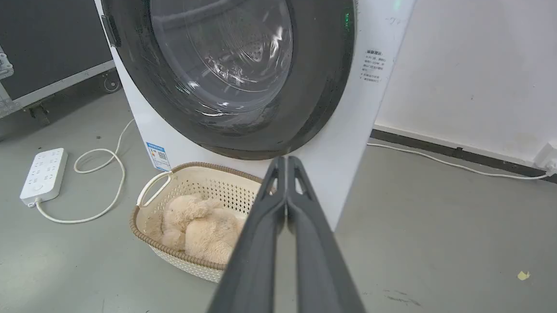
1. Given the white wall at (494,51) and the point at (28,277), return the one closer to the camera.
The point at (28,277)
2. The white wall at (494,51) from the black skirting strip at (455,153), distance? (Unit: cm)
38.5 centimetres
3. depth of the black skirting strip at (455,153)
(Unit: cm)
91.2 centimetres
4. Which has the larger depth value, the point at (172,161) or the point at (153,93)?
The point at (172,161)
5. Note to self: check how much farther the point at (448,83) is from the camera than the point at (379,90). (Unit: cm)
41.3 centimetres
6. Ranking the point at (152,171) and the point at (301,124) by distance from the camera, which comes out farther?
The point at (152,171)
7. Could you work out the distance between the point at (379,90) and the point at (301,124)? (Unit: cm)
13.5 centimetres
